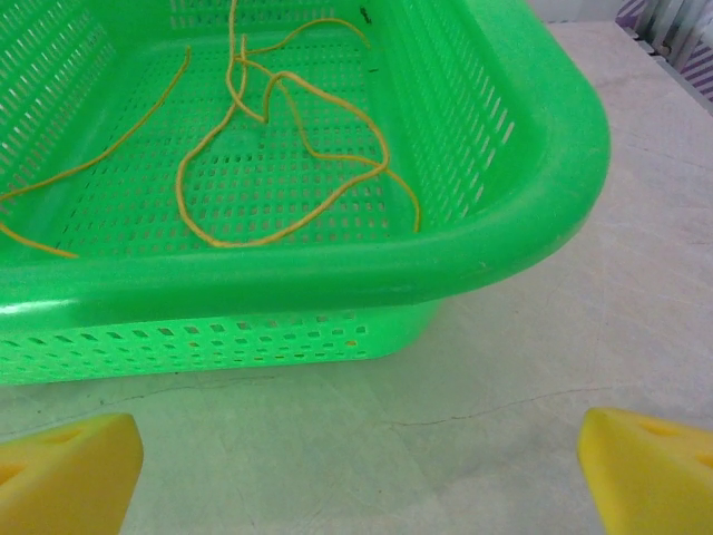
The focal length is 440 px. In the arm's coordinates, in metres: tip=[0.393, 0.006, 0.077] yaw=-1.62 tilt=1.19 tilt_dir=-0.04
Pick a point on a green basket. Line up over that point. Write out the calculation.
Green basket: at (491, 122)
Spot straight below the gripper: (362, 512)
Offset right in the image ≈ 0.046 m
Offset up in the image ≈ 0.098 m
Image right, in the arm's axes = (cos(yaw), sin(yaw)) = (cos(-1.62), sin(-1.62)) = (-0.049, -0.999)
Image up, in the arm's axes = (-sin(yaw), cos(yaw)) = (0.999, -0.049)
Move = offset right × image right + offset up × image up = 0.046 × (-0.049, -0.999) + 0.098 × (0.999, -0.049) = (0.096, -0.051) m
New position = tip + move = (0.393, 0.006) + (0.096, -0.051) = (0.489, -0.045) m
Length of the move = √(0.096² + (-0.051)²) = 0.109 m
Lined up to begin with (within 0.02 m)? 0.109 ≥ 0.02, so no
